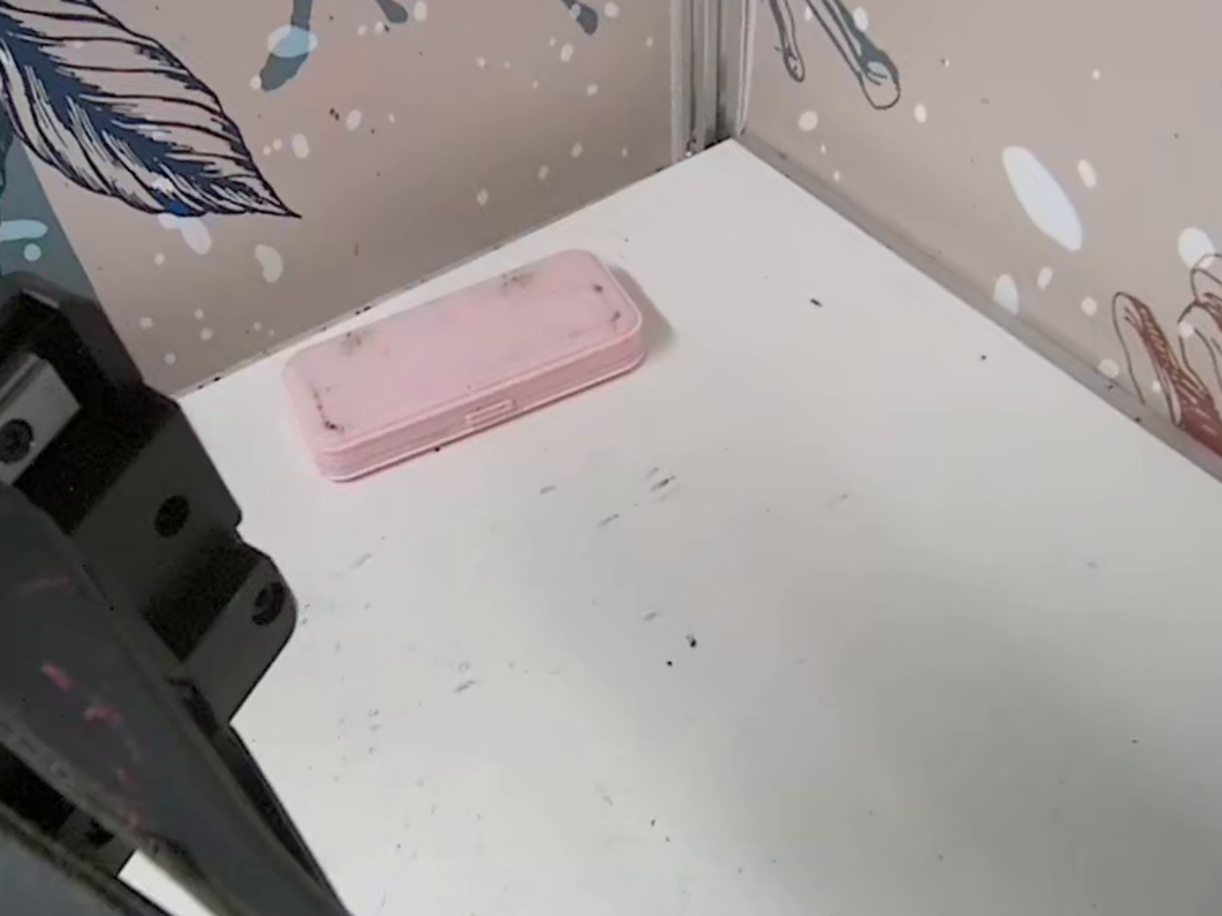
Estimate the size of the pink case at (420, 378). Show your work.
Real span ≈ 20.3 cm
Opposite edges: (298, 425), (630, 299)
Apparent span = √((630 − 298)² + (425 − 299)²) = 355 px
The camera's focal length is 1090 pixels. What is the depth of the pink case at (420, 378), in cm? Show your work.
Distance from the camera = focal length × real span / apparent span = 1090 × 20.3 / 355 = 62.3 cm
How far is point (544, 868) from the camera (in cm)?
45.9
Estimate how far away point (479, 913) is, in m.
0.452
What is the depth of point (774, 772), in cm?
47.1
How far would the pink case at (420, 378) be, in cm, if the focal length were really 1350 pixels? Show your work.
Distance from the camera = focal length × real span / apparent span = 1350 × 20.3 / 355 = 77.2 cm
